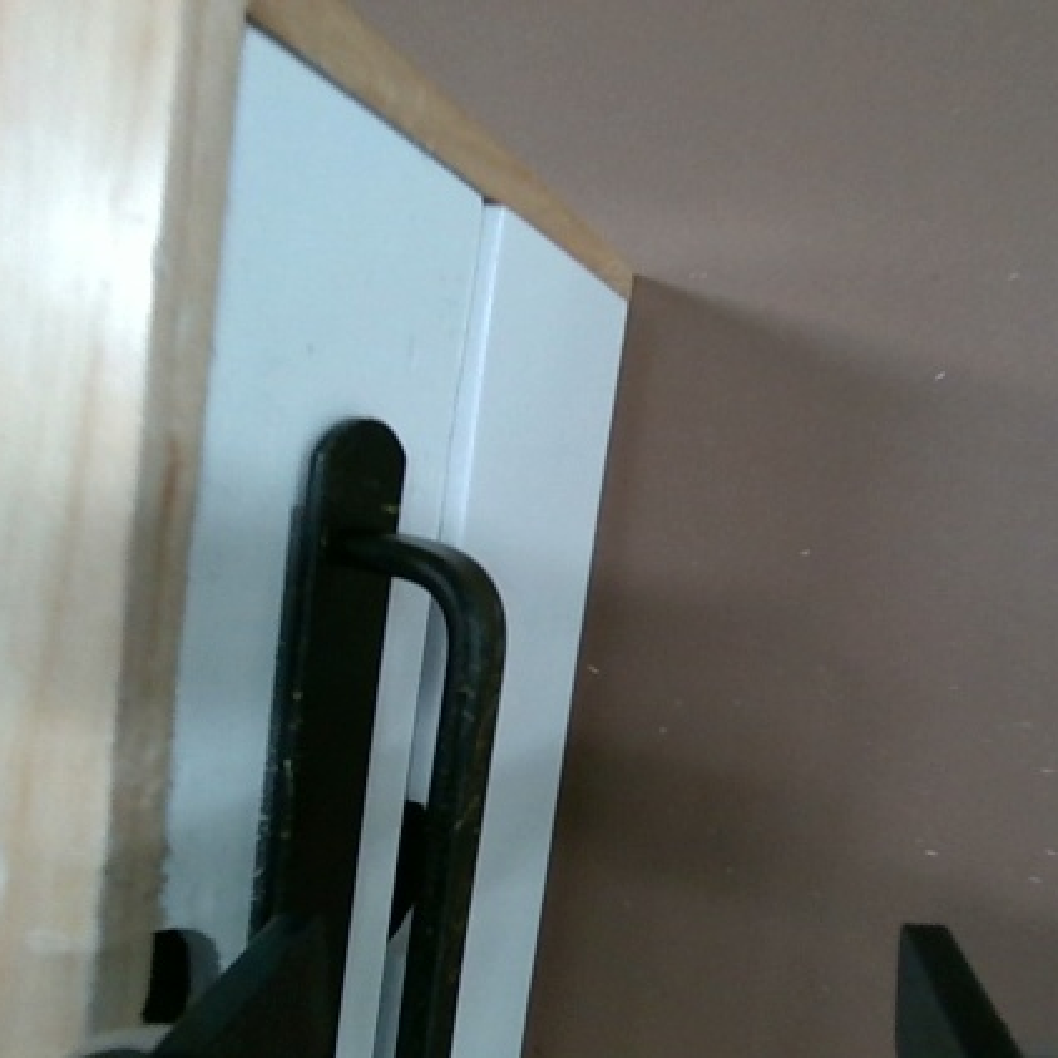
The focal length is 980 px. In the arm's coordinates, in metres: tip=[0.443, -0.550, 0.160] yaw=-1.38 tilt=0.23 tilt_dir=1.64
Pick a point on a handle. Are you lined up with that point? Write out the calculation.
Handle: pixel (452, 753)
Spot straight below the gripper: (760, 765)
Error right in the picture ≈ -0.035 m
Error up in the picture ≈ 0.034 m
Picture right, in the arm's axes = (cos(yaw), sin(yaw)) = (cos(-1.38), sin(-1.38)) = (0.190, -0.982)
Picture up, in the arm's axes = (-sin(yaw), cos(yaw)) = (0.982, 0.190)
Move = error right * picture right + error up * picture up = -0.035 * (0.190, -0.982) + 0.034 * (0.982, 0.190) = (0.027, 0.041) m
New position = tip + move = (0.443, -0.550) + (0.027, 0.041) = (0.470, -0.509) m
Distance to move = sqrt(0.027^2 + 0.041^2) = 0.049 m
Lined up (within 0.02 m)? 0.049 >= 0.02, so no
